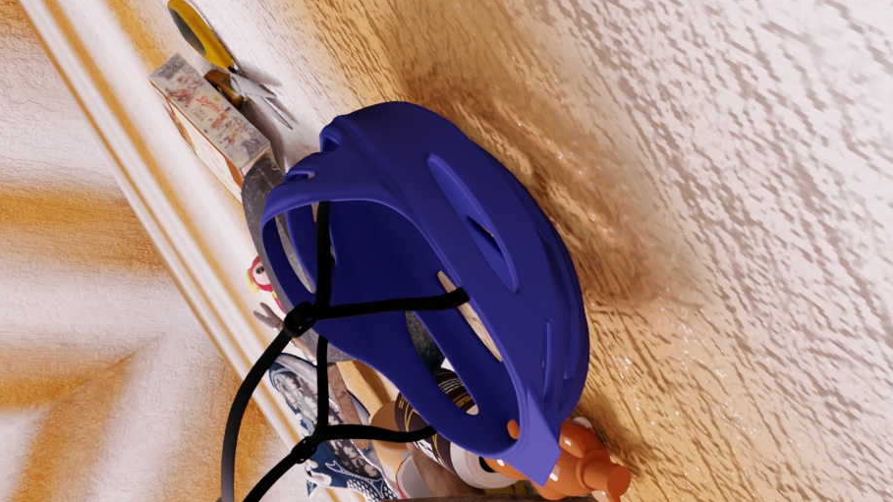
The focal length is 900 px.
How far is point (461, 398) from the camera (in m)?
0.686
